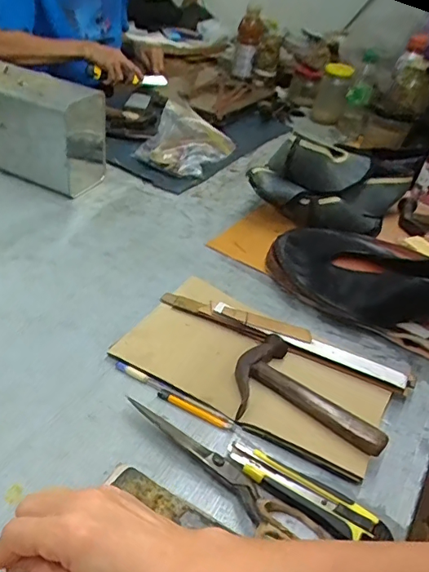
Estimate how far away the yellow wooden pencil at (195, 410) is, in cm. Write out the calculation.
Edges: (158, 391), (233, 429)
True size across the line of sight ≈ 8.9 cm
Size in the image = √((233 − 158)² + (429 − 391)²) = 84 px
Focal length ≈ 480 px
Distance = focal length × true size ÷ size in the image = 480 × 8.9 ÷ 84 = 50.9 cm
